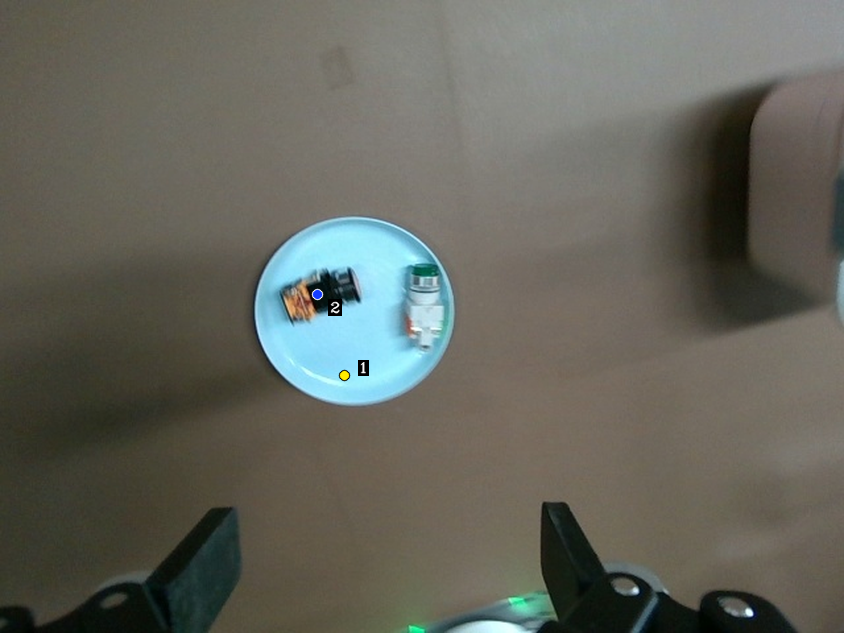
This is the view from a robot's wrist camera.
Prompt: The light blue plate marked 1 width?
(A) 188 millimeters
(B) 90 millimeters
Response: A

